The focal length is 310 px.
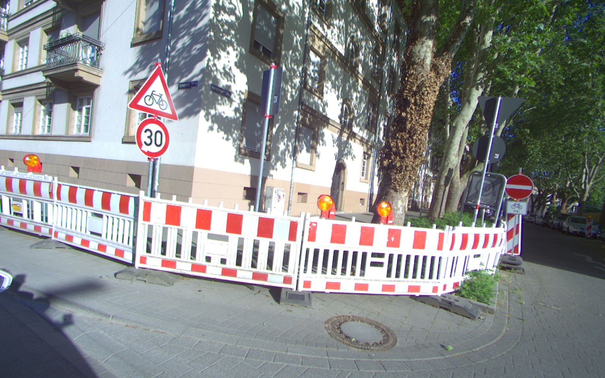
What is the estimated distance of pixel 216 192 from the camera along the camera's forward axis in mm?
9428

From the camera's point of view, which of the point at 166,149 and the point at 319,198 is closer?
the point at 166,149

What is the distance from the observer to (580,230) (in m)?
22.5

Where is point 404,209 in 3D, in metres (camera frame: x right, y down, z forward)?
(2.14, 0.25, 6.63)

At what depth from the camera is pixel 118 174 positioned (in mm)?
10726

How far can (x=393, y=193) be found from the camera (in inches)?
255

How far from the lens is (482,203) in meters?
6.60

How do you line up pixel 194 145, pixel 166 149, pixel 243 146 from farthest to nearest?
pixel 243 146
pixel 194 145
pixel 166 149

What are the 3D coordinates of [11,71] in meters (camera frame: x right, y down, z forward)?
(-15.66, -6.48, 16.64)

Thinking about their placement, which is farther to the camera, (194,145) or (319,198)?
(319,198)

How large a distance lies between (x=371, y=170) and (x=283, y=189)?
1007 centimetres

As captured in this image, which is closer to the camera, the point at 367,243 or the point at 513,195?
the point at 367,243

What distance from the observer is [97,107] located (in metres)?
11.7

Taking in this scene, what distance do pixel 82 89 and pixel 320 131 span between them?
989 cm

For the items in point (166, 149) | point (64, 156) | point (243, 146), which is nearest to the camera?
point (166, 149)

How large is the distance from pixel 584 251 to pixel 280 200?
13830 mm

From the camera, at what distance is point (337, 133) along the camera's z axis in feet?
52.4

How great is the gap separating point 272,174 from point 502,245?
25.7 ft

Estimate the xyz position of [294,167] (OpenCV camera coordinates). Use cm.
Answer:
(-39, -117, 1273)

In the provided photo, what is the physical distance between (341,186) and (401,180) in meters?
11.1

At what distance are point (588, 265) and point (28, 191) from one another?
1496 cm

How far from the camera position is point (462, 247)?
15.9 ft

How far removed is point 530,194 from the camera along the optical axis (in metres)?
7.56
